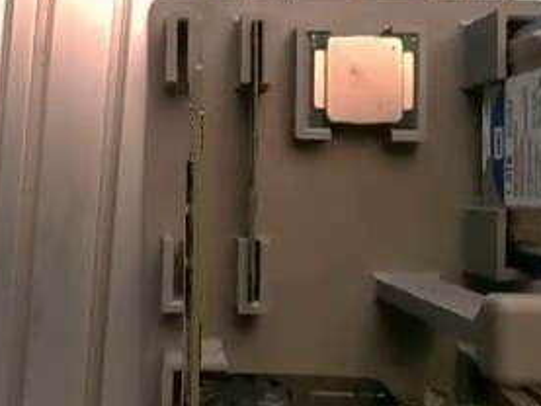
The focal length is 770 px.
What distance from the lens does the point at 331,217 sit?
15.65 inches

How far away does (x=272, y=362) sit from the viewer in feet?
1.28

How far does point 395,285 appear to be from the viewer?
377mm

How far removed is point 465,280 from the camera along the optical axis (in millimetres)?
408

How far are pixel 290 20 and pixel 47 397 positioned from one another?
22.9 centimetres

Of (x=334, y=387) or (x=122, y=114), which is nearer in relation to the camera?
(x=334, y=387)

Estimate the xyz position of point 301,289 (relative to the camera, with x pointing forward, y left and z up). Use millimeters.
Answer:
(395, -15, -43)

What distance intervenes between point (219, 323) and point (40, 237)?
10.1 cm

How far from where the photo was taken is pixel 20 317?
38.3 cm

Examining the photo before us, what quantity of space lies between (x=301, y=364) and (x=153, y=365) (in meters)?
0.07

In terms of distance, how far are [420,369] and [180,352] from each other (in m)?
0.12

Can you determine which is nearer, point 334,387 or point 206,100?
point 334,387

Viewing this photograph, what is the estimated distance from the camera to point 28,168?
38.4cm

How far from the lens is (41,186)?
38.5cm

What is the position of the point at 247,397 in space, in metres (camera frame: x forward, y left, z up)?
(0.341, 0.011, -0.084)

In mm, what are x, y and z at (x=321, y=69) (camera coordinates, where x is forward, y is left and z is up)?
(384, -24, 66)

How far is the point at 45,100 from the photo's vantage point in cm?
38.5

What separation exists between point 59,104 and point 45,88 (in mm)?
11

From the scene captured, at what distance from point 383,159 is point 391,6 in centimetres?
7.9

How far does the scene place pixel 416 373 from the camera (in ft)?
1.33
